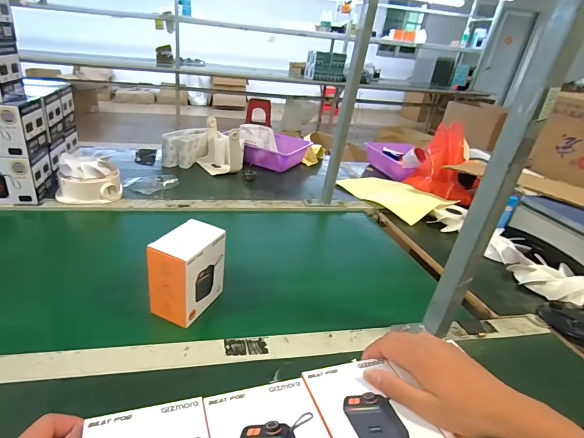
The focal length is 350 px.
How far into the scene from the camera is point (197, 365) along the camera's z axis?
0.409m

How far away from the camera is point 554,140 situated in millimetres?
1248

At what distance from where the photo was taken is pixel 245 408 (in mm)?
305

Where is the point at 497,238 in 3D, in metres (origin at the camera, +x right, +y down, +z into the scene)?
(0.430, 0.041, 0.788)

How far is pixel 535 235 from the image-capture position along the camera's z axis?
76.9cm

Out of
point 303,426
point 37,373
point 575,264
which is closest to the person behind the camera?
point 303,426

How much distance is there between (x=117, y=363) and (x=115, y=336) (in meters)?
0.468

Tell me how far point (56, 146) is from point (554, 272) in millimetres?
1063

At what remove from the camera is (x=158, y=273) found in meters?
0.442

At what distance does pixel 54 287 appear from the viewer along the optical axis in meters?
0.743

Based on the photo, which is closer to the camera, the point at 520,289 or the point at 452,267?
the point at 452,267

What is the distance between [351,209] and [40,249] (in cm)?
72.2

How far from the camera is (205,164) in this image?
1013 mm

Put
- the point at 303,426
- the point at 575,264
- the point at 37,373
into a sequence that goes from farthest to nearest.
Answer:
the point at 575,264 → the point at 37,373 → the point at 303,426

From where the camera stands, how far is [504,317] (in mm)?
584

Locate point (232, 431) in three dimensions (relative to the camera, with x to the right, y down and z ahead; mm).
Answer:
(-51, 177, 285)

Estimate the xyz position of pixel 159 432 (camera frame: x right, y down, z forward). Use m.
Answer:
(-0.109, 0.174, 0.273)

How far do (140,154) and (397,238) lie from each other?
77.1cm

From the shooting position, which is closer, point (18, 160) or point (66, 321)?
point (18, 160)

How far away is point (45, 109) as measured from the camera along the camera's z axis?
2.266ft

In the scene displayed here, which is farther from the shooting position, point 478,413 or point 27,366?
point 27,366

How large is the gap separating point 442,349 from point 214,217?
613mm

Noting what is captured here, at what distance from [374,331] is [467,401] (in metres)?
0.198
